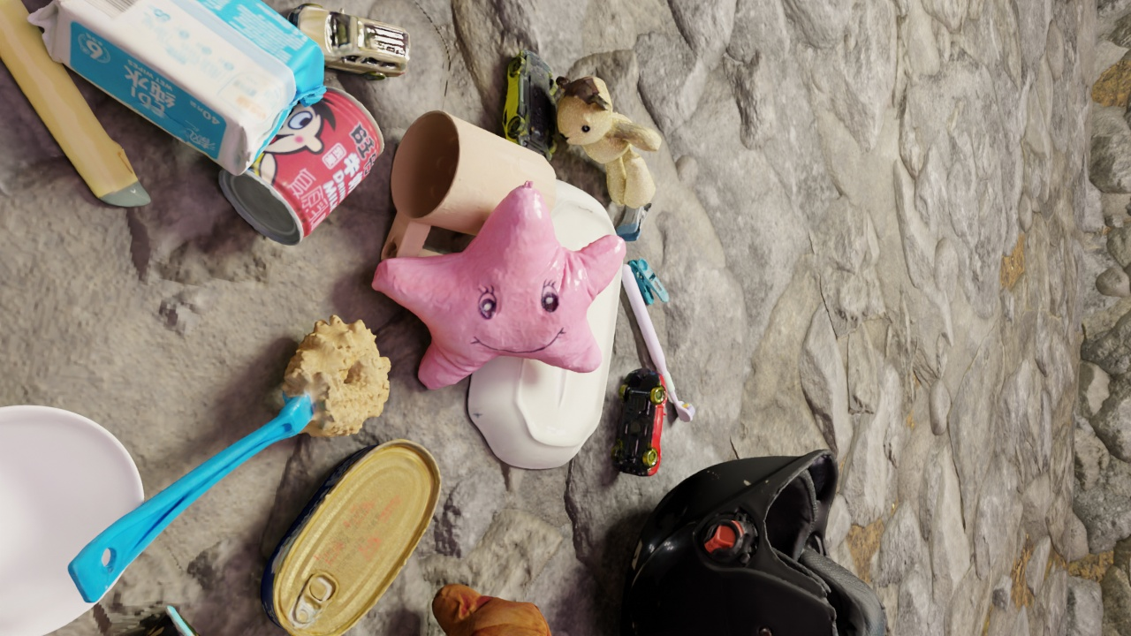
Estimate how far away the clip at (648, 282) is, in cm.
83.0
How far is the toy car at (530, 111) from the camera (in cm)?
70.6
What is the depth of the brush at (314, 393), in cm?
49.7
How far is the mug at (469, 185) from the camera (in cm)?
63.7
